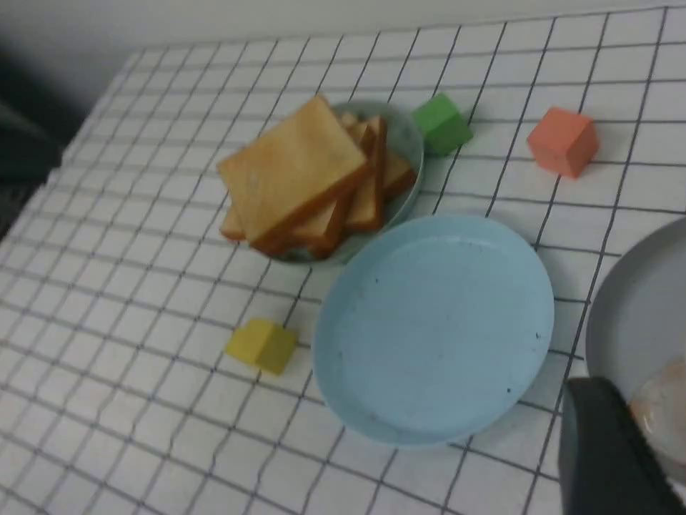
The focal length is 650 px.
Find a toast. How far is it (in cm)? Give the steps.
Position in the image: (279, 194)
Endpoints: (236, 215), (348, 134)
Size in the image = √((348 − 236)² + (215 − 134)²) = 138 px
Physical size ≈ 11.6 cm
Depth = focal length × physical size / size in the image = 650 × 11.6 / 138 = 54.6 cm
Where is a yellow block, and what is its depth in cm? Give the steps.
Position in the image: (264, 342)
Endpoints: (235, 330), (289, 357)
Size in the image = √((289 − 235)² + (357 − 330)²) = 60 px
Physical size ≈ 4.8 cm
Depth = focal length × physical size / size in the image = 650 × 4.8 / 60 = 52.0 cm
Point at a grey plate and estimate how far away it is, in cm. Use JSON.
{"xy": [647, 308], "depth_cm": 42.1}
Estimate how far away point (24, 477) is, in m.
0.588
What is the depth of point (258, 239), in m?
0.519
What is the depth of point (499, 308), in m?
0.468
